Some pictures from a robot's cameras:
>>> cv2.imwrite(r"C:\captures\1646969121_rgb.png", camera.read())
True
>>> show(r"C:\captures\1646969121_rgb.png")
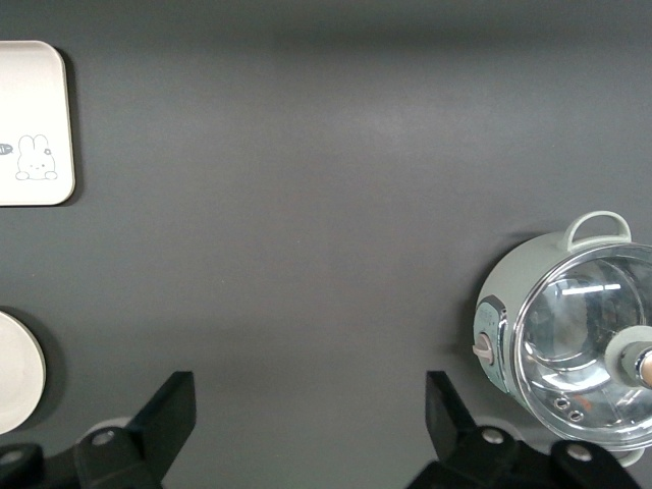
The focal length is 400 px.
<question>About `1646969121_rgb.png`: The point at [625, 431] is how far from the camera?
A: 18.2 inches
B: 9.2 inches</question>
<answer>A</answer>
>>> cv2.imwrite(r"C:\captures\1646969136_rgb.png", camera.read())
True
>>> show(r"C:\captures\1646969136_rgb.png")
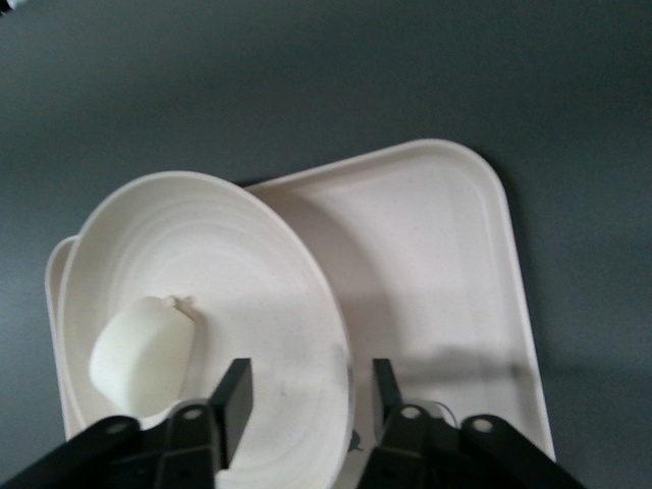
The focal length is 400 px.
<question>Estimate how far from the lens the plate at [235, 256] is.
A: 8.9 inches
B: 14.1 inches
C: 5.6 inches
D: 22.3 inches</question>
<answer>A</answer>
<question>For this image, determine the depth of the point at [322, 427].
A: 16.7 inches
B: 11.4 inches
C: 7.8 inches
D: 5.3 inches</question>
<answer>C</answer>
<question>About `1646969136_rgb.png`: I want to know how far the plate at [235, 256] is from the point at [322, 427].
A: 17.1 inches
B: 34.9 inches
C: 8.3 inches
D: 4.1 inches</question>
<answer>D</answer>
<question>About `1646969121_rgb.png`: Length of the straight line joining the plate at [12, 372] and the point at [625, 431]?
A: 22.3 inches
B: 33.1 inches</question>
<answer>B</answer>
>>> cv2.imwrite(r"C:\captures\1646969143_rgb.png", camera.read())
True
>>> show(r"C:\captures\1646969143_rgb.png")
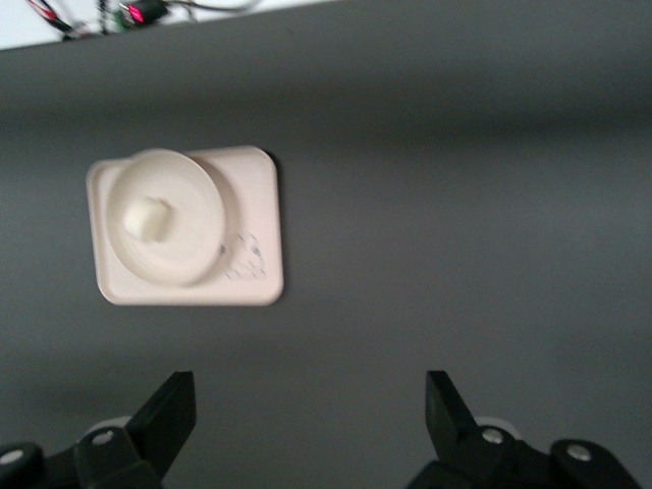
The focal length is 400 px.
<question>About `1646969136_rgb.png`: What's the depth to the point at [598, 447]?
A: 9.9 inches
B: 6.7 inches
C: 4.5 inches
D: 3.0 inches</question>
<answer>B</answer>
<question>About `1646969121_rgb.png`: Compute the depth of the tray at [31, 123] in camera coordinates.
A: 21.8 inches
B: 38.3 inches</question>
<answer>A</answer>
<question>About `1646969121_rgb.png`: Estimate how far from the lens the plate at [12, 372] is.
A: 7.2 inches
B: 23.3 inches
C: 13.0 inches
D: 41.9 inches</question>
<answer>B</answer>
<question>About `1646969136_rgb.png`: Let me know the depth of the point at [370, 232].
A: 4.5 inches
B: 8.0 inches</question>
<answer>B</answer>
